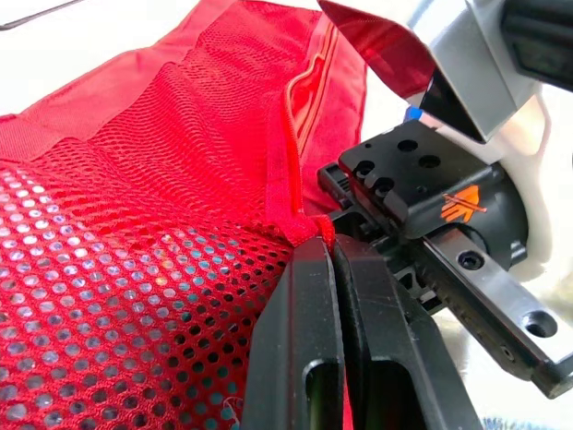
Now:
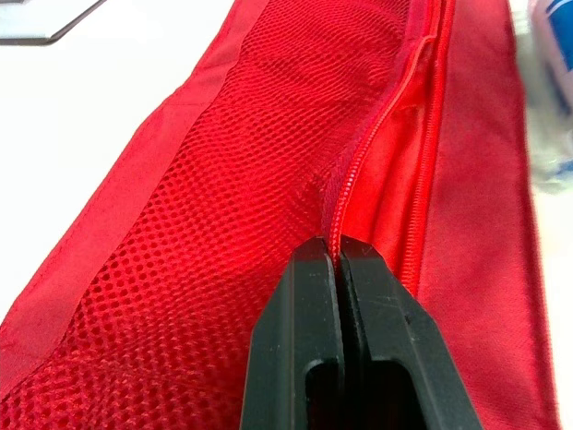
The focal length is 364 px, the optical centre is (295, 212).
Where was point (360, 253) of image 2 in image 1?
on the gripper
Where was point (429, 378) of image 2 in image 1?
on the gripper
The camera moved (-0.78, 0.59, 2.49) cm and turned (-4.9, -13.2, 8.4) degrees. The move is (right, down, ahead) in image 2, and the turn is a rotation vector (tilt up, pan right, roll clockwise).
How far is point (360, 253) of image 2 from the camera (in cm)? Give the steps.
Match in image 1: it moves with the camera, so can't triangulate
Estimated depth ≈ 7.8 cm
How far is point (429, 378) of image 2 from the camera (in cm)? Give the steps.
Match in image 1: it moves with the camera, so can't triangulate
Estimated depth ≈ 5.4 cm
